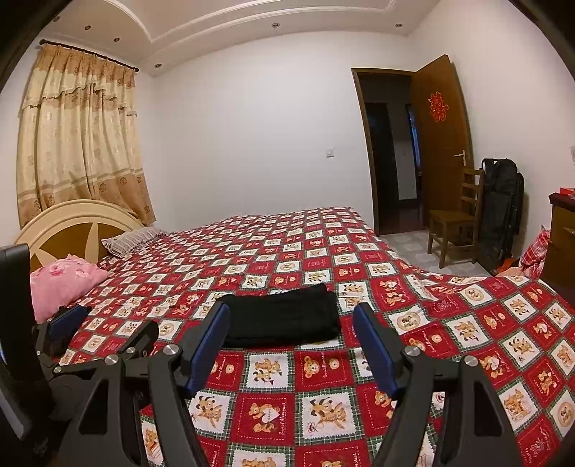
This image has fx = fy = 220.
Prompt: Please report the distance between the lens and pixel [251, 226].
Response: Maybe 4.8 feet.

Prompt: So how far away from us is pixel [257, 115] in this picture?
Response: Its depth is about 7.6 feet.

Prompt: Is distance camera to pixel [222, 213] smaller than 14 feet? Reply YES or NO.
Response: YES

Prompt: Report the depth value at pixel [473, 268].
Response: Close to 4.9 feet.

Prompt: What's the z-distance of pixel [238, 415] from the camera?
Response: 0.9 feet from the camera.

